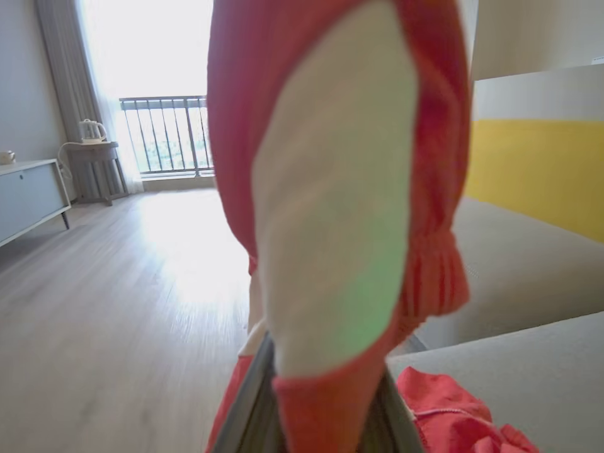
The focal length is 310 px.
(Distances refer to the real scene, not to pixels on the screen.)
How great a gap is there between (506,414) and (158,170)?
147.45 inches

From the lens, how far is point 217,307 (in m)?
1.249

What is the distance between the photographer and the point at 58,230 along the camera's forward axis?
2323 millimetres

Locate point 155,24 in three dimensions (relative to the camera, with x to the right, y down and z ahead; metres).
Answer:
(-1.444, -1.994, 3.076)

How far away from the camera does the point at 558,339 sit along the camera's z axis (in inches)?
17.15

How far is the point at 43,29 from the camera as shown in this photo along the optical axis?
267.0 centimetres

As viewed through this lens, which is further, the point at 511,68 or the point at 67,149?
the point at 67,149

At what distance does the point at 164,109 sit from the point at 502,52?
312.3 centimetres

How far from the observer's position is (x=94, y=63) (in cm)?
286.1

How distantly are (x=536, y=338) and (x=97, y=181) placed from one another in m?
3.393

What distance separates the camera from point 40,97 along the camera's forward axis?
2612mm

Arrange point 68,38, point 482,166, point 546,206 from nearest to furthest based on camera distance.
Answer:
1. point 546,206
2. point 482,166
3. point 68,38

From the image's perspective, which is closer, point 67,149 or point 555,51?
point 555,51

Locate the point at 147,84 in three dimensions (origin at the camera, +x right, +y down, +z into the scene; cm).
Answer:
(-161.3, -148.4, 327.2)

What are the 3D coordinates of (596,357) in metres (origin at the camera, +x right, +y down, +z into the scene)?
(0.401, 0.179, 0.393)

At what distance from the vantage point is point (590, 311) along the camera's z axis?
22.62 inches

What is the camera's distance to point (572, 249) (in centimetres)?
69.2

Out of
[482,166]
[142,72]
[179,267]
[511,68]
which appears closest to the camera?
[482,166]

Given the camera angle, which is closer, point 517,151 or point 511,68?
point 517,151

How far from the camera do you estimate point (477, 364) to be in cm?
40.9

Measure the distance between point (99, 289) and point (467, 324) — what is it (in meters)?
1.525

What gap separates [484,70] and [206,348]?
216.2 cm

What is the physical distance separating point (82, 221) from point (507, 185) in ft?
9.422
